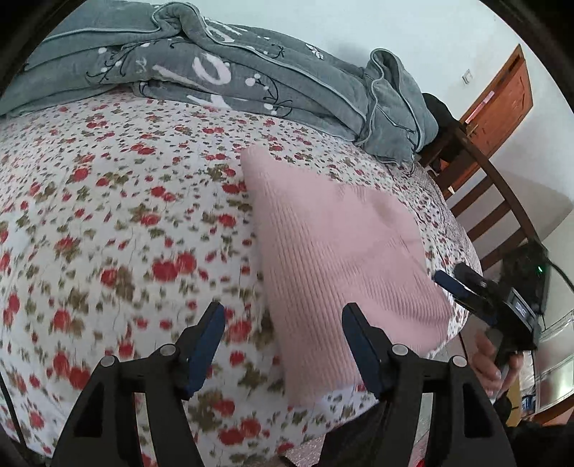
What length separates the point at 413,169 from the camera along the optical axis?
2.399 ft

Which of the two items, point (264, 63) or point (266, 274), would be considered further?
point (264, 63)

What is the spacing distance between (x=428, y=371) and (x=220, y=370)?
0.151 m

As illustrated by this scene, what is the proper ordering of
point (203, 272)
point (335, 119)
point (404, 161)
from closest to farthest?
point (203, 272)
point (335, 119)
point (404, 161)

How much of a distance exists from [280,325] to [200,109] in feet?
1.433

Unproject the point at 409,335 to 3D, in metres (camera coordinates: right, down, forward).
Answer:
(0.115, 0.078, 0.167)

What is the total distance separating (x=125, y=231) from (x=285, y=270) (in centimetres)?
15.7

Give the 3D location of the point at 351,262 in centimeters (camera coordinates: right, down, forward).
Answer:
(6.1, 1.2, 19.2)

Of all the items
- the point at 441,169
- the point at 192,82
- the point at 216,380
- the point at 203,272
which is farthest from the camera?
the point at 441,169

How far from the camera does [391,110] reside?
50.7 centimetres

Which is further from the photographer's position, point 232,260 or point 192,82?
point 192,82

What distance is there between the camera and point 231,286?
19.2 centimetres

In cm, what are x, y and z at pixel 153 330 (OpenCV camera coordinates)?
(-10.2, 6.4, 14.3)

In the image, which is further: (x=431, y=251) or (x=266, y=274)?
(x=431, y=251)

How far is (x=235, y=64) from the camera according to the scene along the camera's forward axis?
347mm

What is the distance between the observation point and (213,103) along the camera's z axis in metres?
0.385

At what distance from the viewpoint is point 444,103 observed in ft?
1.921

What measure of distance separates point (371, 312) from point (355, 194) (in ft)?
0.523

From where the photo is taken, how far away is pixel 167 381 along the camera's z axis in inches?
2.20

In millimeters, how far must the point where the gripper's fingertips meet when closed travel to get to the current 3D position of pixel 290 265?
56

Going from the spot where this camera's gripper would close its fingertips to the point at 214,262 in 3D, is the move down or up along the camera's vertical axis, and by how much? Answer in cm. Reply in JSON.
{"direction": "up", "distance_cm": 2.3}

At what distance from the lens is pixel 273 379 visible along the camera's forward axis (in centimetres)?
17.4

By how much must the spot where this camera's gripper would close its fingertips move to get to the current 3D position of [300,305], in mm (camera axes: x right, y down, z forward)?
(13, 8, 36)

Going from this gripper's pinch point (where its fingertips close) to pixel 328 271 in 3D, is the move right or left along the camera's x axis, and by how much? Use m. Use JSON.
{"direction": "right", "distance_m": 0.036}

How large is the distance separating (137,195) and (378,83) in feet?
2.312

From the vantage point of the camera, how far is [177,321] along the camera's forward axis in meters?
0.156

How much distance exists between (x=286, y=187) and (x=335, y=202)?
6.1 cm
